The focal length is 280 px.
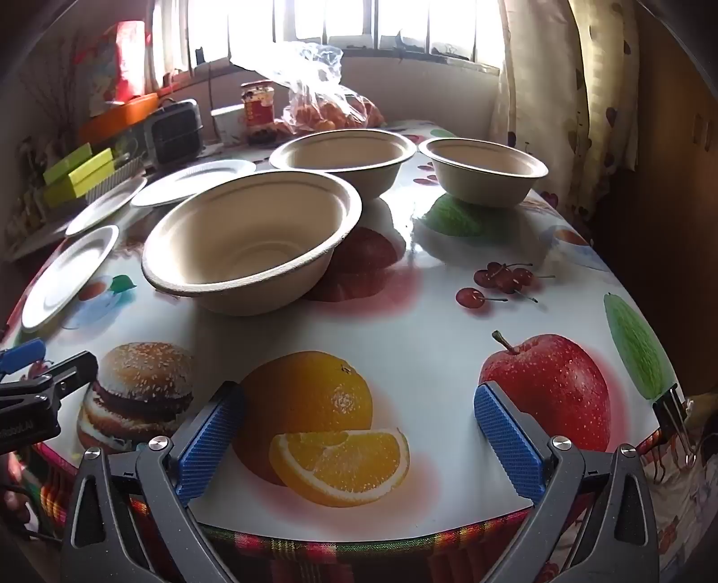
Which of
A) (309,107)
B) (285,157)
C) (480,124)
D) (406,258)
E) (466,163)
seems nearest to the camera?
(406,258)

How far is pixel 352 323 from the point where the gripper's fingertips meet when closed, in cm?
3.2

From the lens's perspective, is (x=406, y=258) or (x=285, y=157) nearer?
(x=406, y=258)

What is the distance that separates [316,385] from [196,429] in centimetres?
5.8

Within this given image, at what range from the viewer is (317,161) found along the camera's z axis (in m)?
0.26

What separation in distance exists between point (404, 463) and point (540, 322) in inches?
4.57

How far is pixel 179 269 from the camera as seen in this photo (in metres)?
0.14

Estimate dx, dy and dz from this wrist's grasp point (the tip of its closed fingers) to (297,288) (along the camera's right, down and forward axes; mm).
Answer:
(-30, -44, 1)

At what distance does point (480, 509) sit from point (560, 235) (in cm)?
24.3

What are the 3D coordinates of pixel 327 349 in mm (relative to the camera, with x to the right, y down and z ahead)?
(-15, 22, 134)

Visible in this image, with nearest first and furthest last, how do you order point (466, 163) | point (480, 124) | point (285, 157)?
1. point (285, 157)
2. point (466, 163)
3. point (480, 124)

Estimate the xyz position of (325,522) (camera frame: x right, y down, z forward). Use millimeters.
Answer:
(-12, 80, 79)

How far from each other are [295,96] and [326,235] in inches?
18.87

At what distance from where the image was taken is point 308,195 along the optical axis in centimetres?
17.7

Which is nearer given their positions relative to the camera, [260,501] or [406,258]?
[260,501]

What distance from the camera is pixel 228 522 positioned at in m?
0.07

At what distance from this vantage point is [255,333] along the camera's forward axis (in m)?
0.14

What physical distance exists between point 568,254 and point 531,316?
100 millimetres

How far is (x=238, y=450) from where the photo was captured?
0.10 meters

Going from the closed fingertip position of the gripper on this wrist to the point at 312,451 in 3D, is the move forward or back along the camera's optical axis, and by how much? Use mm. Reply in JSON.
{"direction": "back", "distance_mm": 31}

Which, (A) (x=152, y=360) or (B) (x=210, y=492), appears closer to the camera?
(B) (x=210, y=492)

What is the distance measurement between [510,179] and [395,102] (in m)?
0.62

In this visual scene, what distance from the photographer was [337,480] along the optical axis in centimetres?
9.0

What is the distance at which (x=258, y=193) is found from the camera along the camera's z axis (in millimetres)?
184

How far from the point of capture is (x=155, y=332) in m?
0.14

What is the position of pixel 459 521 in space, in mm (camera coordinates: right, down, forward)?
(39, 83, 76)

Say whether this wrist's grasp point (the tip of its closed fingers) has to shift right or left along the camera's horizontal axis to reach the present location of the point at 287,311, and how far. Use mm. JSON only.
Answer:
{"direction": "left", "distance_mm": 41}
